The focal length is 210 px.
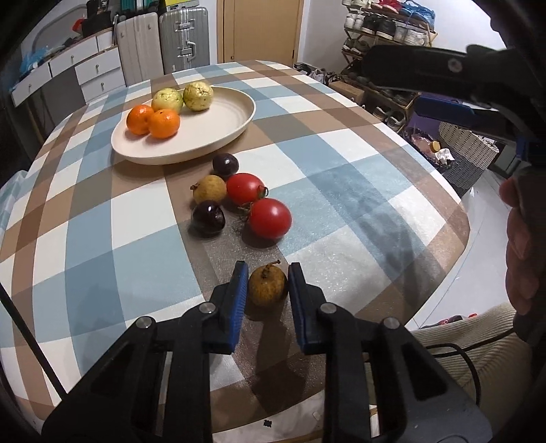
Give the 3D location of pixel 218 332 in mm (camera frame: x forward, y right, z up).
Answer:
(68, -18, -44)

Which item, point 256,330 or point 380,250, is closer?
point 256,330

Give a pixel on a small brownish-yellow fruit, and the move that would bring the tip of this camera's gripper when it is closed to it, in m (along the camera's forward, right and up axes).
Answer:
(266, 286), offset (-0.019, 0.000, -0.005)

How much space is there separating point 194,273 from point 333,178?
0.601ft

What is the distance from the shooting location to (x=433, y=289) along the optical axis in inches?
6.06

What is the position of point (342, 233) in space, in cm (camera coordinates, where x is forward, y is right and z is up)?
(19.2, 7.1, -1.8)

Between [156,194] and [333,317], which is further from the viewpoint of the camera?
[156,194]

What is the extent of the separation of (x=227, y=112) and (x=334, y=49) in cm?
255.5

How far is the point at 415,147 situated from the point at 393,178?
65.1 centimetres

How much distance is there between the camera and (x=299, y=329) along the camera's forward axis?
0.240 feet

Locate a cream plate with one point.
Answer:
(218, 136)

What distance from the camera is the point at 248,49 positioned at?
6.661 ft

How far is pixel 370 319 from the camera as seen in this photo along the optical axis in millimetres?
141

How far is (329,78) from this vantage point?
1.78 m

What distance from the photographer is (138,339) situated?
0.177 ft

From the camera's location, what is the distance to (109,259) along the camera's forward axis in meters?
0.16

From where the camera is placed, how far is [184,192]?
0.21 m

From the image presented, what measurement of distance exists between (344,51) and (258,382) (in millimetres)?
2110

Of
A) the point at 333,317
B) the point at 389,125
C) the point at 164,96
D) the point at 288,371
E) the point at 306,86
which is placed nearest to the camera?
the point at 333,317
